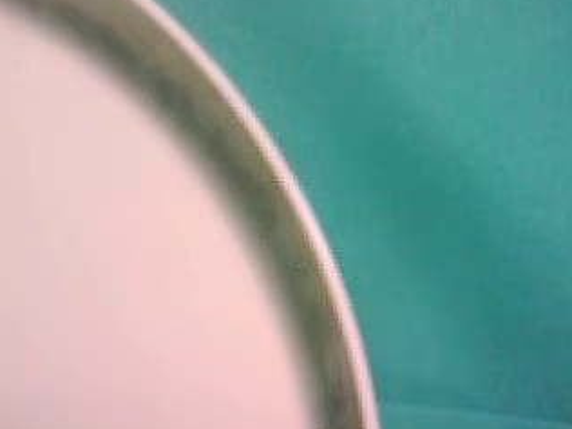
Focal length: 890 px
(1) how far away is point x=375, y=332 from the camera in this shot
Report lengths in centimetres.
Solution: 19 cm or so.
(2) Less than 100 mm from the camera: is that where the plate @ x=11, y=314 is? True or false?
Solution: false
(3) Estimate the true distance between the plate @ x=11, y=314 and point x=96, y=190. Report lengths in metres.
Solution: Best guess: 0.02 m.
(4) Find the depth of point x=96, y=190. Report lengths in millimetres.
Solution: I'd estimate 136 mm.
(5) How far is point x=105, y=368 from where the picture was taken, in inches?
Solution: Somewhere near 5 in.
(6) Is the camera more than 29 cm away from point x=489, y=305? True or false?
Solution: false
